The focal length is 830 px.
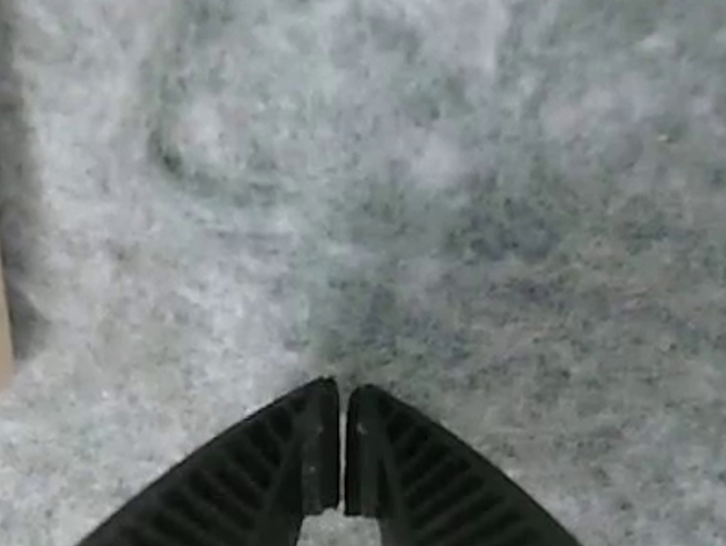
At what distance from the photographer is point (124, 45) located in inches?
4.36

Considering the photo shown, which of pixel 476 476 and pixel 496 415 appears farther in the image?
pixel 496 415

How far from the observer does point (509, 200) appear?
117 mm

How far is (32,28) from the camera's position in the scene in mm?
110

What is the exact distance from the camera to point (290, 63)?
0.112 m

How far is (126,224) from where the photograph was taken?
119mm

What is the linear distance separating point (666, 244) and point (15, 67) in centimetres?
9.3

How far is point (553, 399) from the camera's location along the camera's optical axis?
0.128 metres

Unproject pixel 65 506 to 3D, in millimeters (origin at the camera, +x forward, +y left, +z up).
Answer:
(135, 48, -37)

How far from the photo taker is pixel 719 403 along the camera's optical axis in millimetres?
128

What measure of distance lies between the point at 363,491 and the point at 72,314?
1.98 inches

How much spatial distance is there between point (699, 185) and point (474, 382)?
0.141 ft

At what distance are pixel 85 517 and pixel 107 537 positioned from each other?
47mm

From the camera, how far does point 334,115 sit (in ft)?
0.373

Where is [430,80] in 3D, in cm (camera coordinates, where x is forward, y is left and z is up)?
(11.2, -0.9, 2.6)

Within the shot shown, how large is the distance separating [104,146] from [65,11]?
0.018 metres

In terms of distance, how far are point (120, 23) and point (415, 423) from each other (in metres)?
0.066

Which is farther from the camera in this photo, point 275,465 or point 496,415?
point 496,415

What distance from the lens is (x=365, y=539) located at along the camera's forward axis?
0.447 feet

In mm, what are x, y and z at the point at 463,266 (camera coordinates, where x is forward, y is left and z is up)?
(121, -15, 1)
